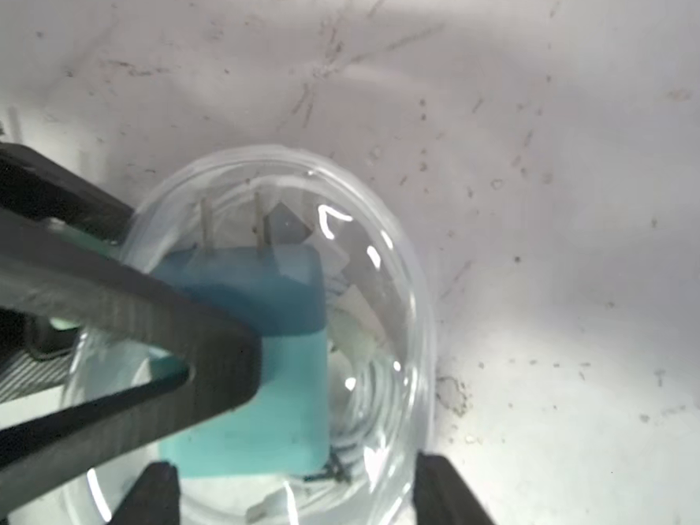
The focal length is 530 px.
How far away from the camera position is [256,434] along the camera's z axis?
12.3 cm

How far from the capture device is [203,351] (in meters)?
0.108

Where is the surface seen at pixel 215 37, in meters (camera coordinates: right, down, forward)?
(-0.047, -0.073, 0.172)

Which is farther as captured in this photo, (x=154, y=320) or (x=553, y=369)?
(x=553, y=369)

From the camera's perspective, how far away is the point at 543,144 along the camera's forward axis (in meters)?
0.142

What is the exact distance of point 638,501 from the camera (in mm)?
147

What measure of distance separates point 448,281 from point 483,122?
42 mm

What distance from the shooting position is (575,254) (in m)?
0.144

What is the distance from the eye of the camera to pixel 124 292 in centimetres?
9.8

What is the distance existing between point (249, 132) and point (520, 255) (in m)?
0.091

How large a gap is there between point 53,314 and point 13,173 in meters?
0.059

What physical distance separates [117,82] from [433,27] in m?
0.121

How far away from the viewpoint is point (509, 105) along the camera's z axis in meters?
0.144

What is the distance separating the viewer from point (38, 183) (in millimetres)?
132

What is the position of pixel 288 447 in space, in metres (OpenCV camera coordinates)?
(-0.015, 0.038, 0.125)

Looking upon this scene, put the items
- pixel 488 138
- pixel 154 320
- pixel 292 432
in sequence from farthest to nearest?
1. pixel 488 138
2. pixel 292 432
3. pixel 154 320

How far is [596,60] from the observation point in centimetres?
13.6

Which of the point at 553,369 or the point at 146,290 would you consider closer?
the point at 146,290

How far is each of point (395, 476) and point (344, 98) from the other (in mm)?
98

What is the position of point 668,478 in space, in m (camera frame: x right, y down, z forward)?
(0.075, 0.046, 0.144)

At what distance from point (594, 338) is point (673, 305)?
0.062 ft

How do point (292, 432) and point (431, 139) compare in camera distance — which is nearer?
point (292, 432)

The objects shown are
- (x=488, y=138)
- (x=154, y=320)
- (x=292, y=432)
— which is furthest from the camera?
(x=488, y=138)
